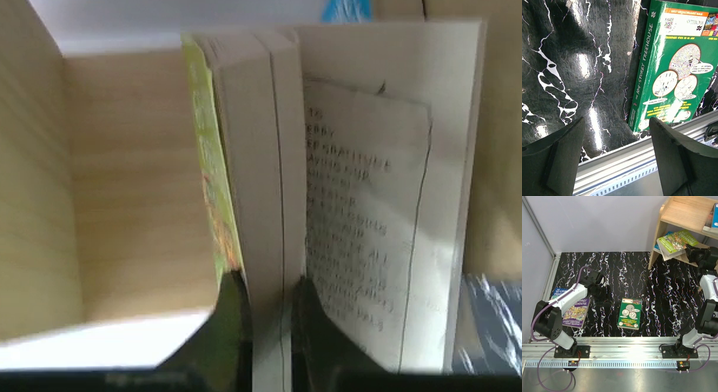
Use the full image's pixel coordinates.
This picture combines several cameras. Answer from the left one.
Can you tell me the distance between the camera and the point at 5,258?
0.206 meters

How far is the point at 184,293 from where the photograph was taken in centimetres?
31.4

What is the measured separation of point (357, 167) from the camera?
0.522 feet

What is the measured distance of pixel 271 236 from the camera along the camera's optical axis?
12.1 centimetres

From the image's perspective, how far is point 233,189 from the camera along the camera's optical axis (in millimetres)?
114

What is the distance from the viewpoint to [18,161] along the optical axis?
0.236m

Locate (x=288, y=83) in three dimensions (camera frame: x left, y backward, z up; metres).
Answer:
(-0.007, -0.121, 0.029)

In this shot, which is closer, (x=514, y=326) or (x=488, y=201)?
(x=488, y=201)

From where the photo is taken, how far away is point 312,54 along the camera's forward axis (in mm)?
145

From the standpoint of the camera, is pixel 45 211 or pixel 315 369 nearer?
pixel 315 369

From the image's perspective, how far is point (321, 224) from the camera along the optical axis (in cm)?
17.7

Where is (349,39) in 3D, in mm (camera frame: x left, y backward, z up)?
(-27, -139, 47)

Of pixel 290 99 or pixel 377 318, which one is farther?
pixel 377 318

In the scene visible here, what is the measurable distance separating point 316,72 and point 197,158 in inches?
7.81

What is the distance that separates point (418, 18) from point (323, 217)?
105mm

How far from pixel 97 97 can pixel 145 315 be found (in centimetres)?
15.7

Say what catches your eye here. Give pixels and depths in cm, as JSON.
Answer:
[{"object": "lime-green paperback", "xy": [264, 164], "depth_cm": 11.6}]

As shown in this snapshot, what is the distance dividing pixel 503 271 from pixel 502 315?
0.406 meters
